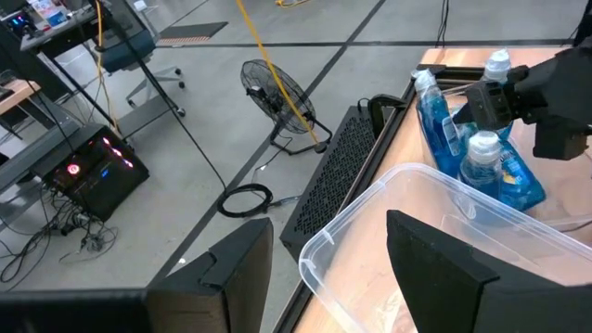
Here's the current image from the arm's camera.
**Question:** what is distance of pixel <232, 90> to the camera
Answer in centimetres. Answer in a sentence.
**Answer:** Pixel <232, 90> has a depth from the camera of 281 centimetres.

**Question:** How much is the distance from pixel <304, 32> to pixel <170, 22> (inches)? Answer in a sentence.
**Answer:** Measured in 3D, the distance from pixel <304, 32> to pixel <170, 22> is 118 inches.

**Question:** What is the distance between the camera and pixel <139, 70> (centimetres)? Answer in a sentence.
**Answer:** Pixel <139, 70> has a depth from the camera of 372 centimetres.

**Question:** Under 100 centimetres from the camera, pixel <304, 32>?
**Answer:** nope

